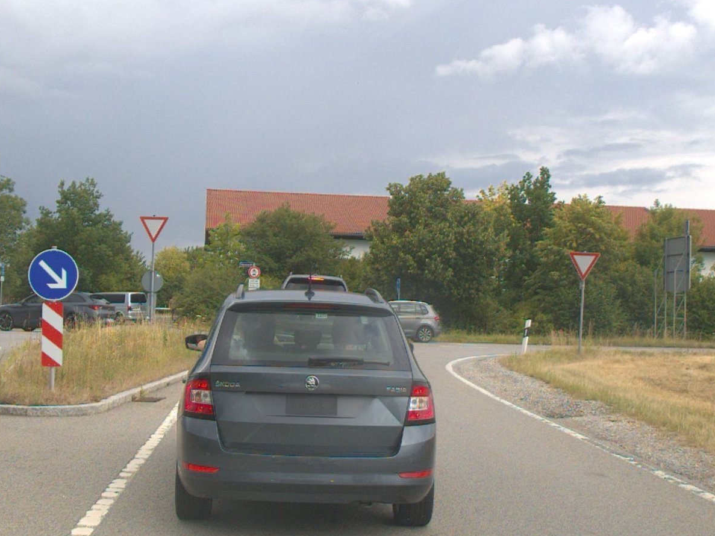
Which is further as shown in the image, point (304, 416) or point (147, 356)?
point (147, 356)

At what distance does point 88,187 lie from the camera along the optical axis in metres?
65.9

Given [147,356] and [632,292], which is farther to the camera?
[632,292]

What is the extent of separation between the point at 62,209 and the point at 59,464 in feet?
191

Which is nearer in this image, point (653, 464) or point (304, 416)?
point (304, 416)

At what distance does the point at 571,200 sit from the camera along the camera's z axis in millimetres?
53831

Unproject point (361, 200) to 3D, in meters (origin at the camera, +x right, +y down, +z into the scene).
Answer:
(0.28, -5.25, 78.96)

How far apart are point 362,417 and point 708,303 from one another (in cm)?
5061

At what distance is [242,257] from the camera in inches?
2310

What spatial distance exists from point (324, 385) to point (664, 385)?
49.9ft

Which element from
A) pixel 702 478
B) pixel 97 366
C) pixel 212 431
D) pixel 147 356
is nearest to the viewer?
pixel 212 431

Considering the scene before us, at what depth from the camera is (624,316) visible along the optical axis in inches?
2038

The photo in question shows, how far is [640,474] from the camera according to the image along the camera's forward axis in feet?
28.4

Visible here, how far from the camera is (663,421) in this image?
1261 cm

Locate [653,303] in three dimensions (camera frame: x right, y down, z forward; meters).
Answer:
(15.24, 1.72, 51.33)

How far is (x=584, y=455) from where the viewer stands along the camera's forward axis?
9570 mm

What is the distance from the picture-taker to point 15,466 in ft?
25.3

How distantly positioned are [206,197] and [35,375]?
208ft

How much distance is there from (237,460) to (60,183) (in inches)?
2426

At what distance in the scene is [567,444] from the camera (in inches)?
411

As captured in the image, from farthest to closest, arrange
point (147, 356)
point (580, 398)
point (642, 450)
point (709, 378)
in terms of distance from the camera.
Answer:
point (709, 378) > point (147, 356) > point (580, 398) > point (642, 450)

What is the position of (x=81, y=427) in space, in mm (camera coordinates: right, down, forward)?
(-2856, 1576, 9903)

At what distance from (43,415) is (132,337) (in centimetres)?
976
